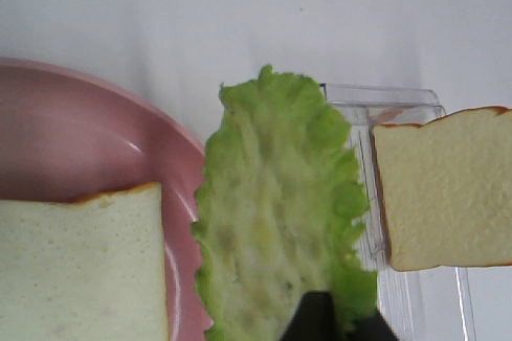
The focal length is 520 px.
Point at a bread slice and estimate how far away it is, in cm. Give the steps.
Pixel: (485, 183)
Endpoints: (472, 109), (493, 264)
Size in the image = √((493 − 472)² + (264 − 109)²) = 156 px
Real size ≈ 9.9 cm
Distance = focal length × real size ÷ size in the image = 520 × 9.9 ÷ 156 = 33.0 cm
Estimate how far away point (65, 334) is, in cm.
20.2
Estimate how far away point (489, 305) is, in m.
0.488
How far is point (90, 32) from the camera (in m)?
0.244
